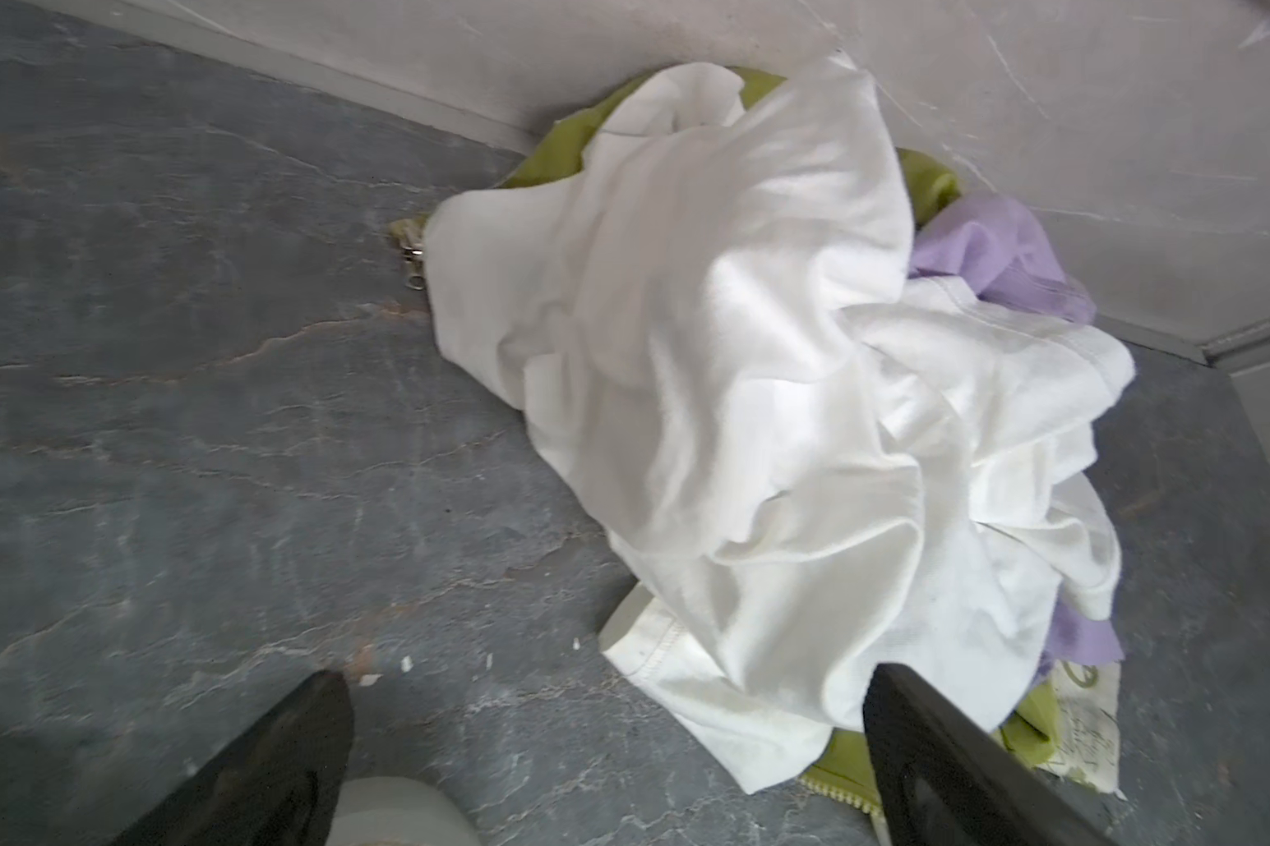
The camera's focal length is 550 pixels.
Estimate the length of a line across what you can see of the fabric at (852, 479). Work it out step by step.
True size ≈ 32.2 cm
Edge pixels: (624, 100), (999, 723)
Apparent size = sqrt((999 - 624)^2 + (723 - 100)^2) = 727 px
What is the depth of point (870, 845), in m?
0.27
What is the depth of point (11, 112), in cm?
24.4
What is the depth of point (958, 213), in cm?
27.7
